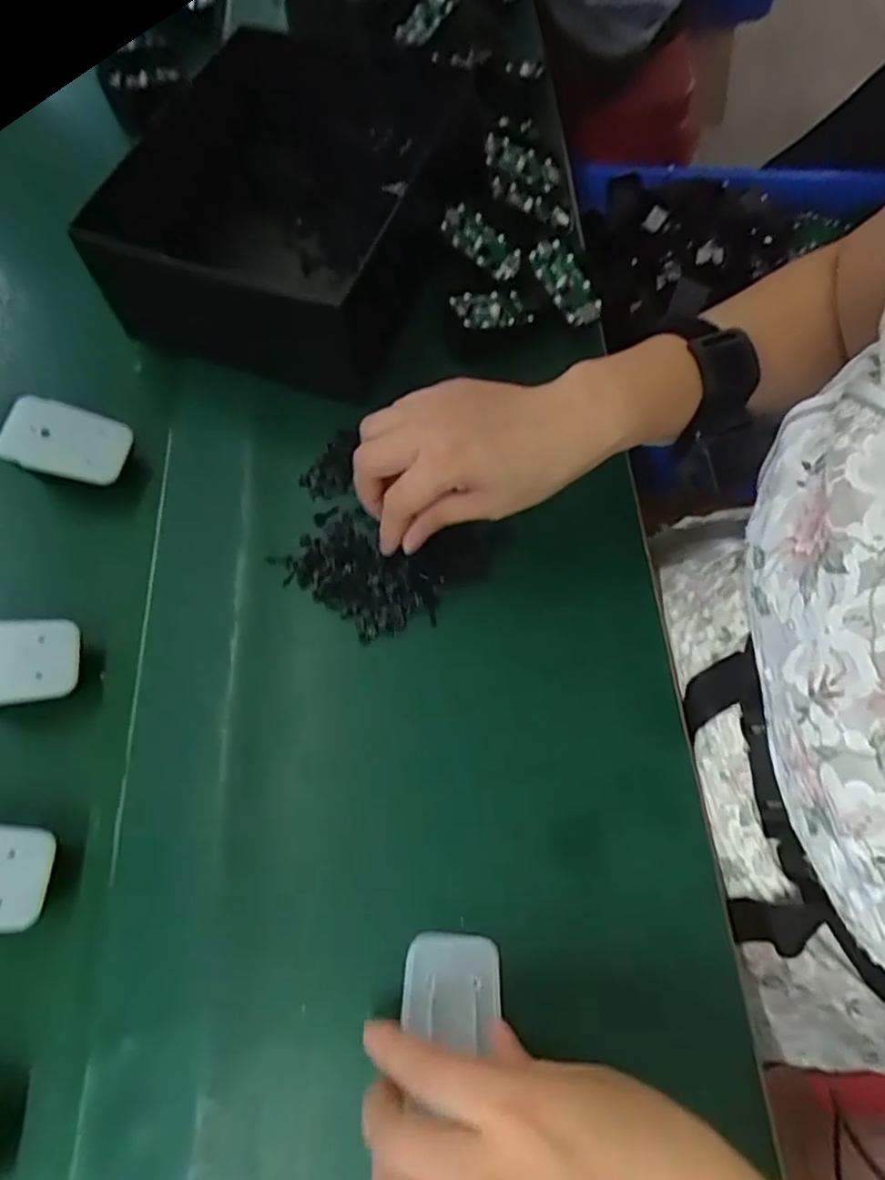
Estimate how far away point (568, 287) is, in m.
0.453
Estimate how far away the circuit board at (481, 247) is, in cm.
47.2
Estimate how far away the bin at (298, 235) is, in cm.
44.7
